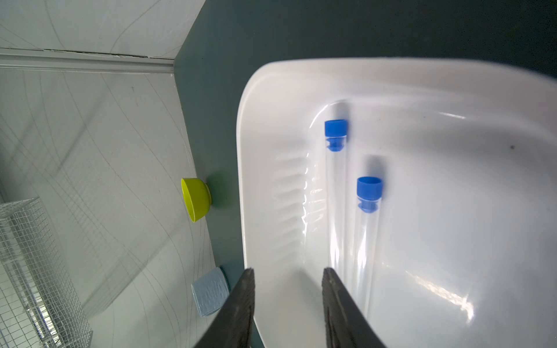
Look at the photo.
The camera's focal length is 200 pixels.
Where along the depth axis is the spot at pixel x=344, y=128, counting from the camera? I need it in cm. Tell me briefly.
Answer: Around 14.1 cm.
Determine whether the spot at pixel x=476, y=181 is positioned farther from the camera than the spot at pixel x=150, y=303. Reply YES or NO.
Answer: NO
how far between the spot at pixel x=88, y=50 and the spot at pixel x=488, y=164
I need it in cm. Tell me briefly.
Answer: Best guess: 69.3 cm.
